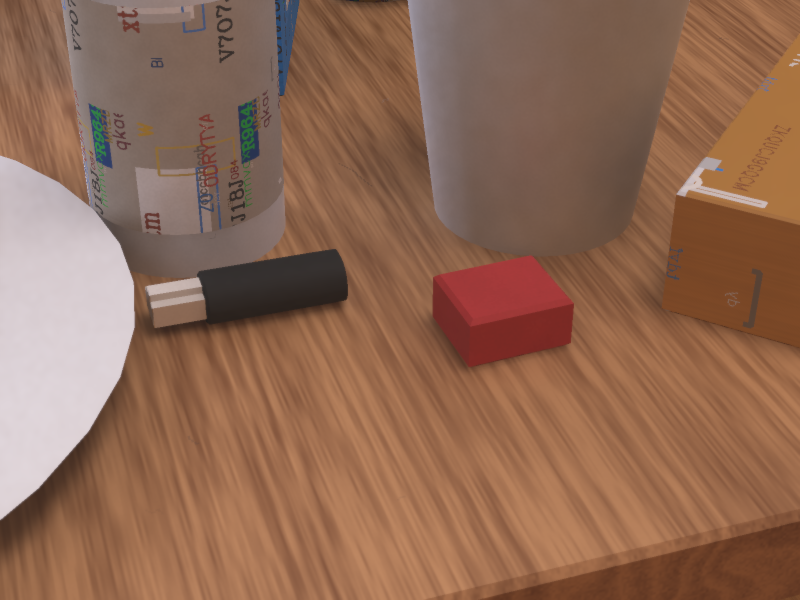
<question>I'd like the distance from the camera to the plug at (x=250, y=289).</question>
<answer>395 mm</answer>
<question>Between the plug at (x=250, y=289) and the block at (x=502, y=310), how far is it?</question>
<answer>71 mm</answer>
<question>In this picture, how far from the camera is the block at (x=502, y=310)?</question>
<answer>378 mm</answer>
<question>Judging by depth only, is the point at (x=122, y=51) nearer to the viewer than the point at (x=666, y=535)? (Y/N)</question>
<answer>N</answer>
